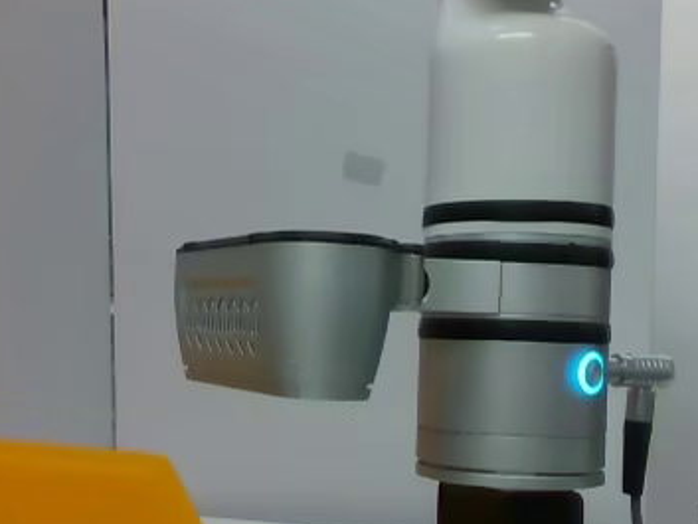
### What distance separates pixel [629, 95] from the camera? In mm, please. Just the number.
854

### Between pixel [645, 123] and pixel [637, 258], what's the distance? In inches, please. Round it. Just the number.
4

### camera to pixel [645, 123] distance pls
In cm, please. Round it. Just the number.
86

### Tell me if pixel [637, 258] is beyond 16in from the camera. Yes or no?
yes

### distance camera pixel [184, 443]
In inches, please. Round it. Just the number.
37

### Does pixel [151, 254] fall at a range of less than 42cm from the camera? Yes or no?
no

